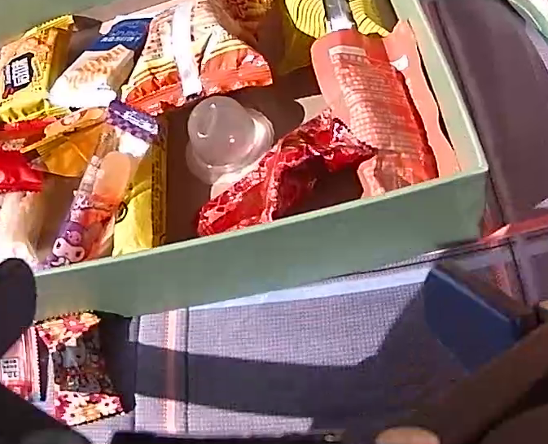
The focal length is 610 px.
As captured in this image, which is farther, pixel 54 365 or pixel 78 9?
pixel 78 9

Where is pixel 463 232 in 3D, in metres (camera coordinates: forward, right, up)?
(0.254, 0.082, -0.007)

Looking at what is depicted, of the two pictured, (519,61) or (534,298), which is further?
(519,61)

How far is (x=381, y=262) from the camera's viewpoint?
265 millimetres

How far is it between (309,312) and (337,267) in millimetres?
24

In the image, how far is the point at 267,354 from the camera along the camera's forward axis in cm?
26.4

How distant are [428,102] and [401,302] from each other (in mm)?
98

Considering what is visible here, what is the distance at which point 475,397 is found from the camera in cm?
7.0

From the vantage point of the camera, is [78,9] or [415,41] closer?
[415,41]

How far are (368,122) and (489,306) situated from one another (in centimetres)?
18.1

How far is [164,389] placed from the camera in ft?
0.876

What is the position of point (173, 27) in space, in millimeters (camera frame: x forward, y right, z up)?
(301, -52, 101)

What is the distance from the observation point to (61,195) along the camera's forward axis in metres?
0.334

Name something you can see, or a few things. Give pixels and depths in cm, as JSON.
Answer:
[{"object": "floral candy", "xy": [81, 370], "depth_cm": 26.7}]

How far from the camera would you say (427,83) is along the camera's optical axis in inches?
11.23

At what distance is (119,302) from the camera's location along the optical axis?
0.273 m

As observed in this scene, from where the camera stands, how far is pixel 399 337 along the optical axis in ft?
0.828

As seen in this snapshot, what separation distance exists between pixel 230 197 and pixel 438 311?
0.187 m
